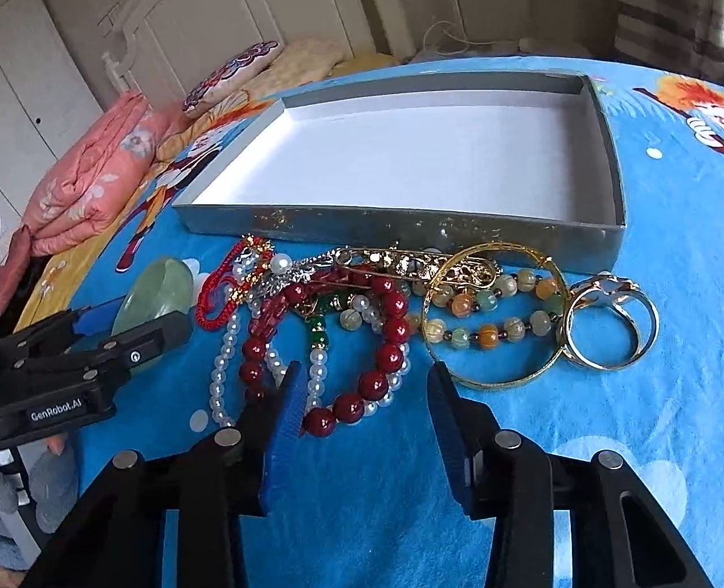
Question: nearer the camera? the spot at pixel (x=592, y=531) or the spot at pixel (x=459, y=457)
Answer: Of the spot at pixel (x=459, y=457) and the spot at pixel (x=592, y=531), the one nearer the lens is the spot at pixel (x=592, y=531).

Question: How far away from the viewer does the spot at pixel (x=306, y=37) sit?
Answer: The z-distance from the camera to the spot at pixel (x=306, y=37) is 94.5 cm.

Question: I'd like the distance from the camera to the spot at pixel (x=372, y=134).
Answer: The spot at pixel (x=372, y=134) has a depth from the camera of 26.2 cm.

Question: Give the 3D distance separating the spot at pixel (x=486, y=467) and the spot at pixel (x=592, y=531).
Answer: The vector from the spot at pixel (x=486, y=467) to the spot at pixel (x=592, y=531) has a length of 3.1 cm.

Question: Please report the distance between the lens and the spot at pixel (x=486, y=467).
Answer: Along the camera's viewing axis, the spot at pixel (x=486, y=467) is 7.0 cm out.

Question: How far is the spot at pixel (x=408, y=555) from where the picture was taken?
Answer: The spot at pixel (x=408, y=555) is at a depth of 9.7 cm.

